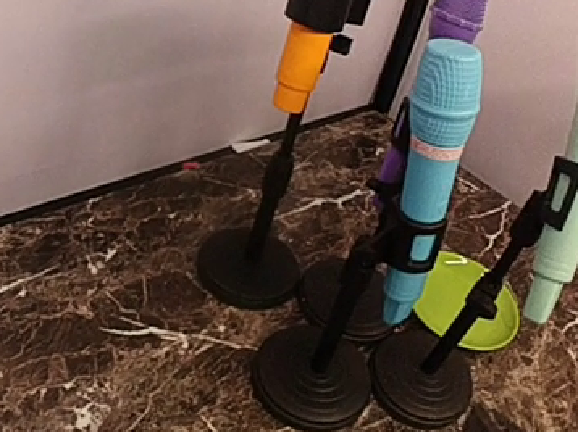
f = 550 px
### Compute the depth of the spot at (498,287) in camera coordinates. In mm, please. Answer in a sentence.
It's about 429 millimetres away.

### Let me know the depth of the spot at (33,128). In mm, please. Answer in a sentence.
I'd say 526 millimetres.

### Quick one: depth of the spot at (346,73), in mm? Tell me briefly.
912 millimetres.

### Judge whether the spot at (330,181) lies more than 1000 millimetres away from the camera.
no

